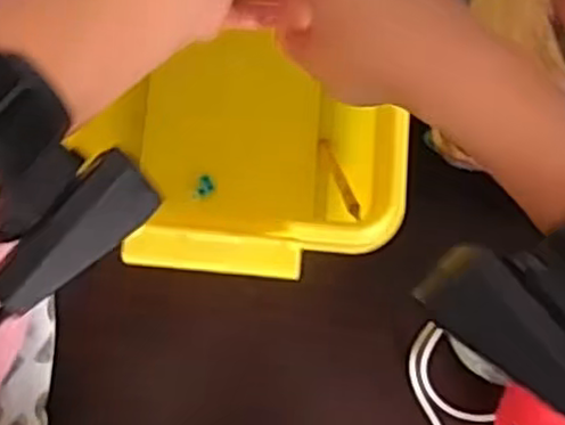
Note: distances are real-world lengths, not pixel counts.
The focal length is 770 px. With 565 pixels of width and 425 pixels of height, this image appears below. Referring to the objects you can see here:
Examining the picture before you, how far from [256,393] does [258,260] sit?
1.044 feet

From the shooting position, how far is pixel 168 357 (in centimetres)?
67.5

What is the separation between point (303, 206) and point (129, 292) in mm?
187

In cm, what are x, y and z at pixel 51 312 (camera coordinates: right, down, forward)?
(-15.6, 6.7, 51.5)

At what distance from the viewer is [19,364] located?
49.9cm

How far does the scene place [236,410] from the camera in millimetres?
688

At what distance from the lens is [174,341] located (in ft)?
2.221

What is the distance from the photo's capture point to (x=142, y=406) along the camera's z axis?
2.193 feet

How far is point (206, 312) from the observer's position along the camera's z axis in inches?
26.98

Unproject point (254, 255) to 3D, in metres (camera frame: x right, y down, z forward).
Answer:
(-0.015, 0.022, 0.403)

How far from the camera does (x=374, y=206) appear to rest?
1.392ft

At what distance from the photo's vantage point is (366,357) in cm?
68.0

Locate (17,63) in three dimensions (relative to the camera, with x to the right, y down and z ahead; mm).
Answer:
(-84, -47, 238)

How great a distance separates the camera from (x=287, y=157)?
0.573 meters
